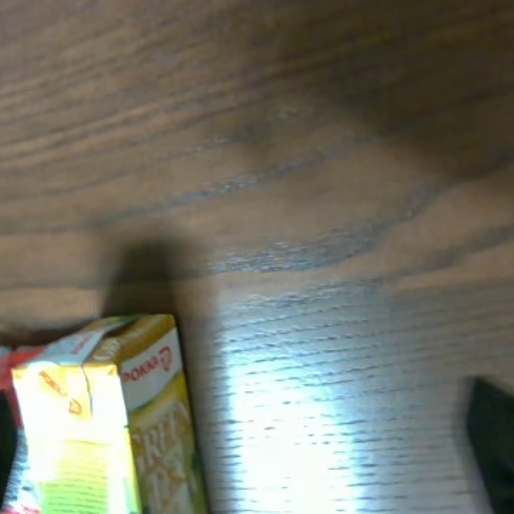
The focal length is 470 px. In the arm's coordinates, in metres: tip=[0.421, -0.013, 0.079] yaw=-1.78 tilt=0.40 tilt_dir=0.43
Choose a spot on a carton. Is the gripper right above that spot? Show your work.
Carton: pixel (102, 384)
Going straight down, the gripper lands at: (287, 321)
Error right in the picture ~ -0.049 m
Error up in the picture ~ -0.010 m
Picture right, in the arm's axes = (cos(yaw), sin(yaw)) = (cos(-1.78), sin(-1.78)) = (-0.208, -0.978)
Picture up, in the arm's axes = (-sin(yaw), cos(yaw)) = (0.978, -0.208)
Move = error right * picture right + error up * picture up = -0.049 * (-0.208, -0.978) + (-0.010) * (0.978, -0.208) = (0.000, 0.050) m
Target = tip + move = (0.421, -0.013) + (0.000, 0.050) = (0.421, 0.037) m
Distance to move = sqrt(0.000**2 + 0.050**2) = 0.050 m
Lined up (within 0.02 m)? 0.050 >= 0.02, so no
